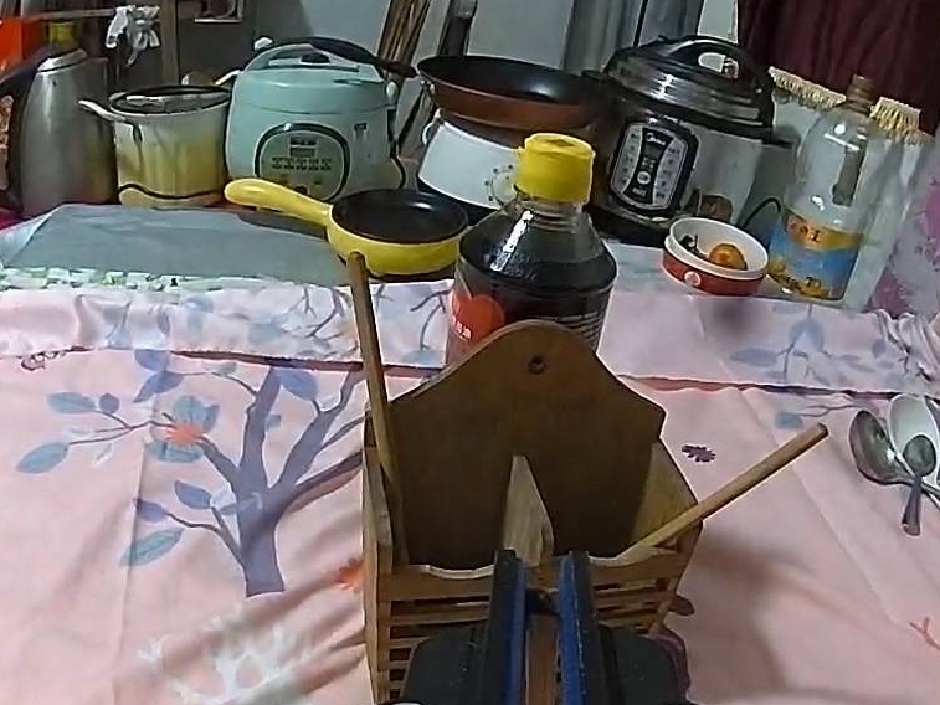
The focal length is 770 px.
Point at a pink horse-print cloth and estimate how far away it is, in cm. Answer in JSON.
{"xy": [73, 560], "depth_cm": 39.0}
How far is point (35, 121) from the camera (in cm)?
77.8
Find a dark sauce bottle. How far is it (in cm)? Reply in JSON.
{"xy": [535, 258], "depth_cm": 33.7}
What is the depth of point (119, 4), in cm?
168.2
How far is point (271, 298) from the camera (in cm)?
65.6
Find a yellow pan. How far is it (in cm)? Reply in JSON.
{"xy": [397, 230], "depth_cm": 77.5}
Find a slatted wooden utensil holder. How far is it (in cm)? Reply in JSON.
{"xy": [535, 397], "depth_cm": 34.4}
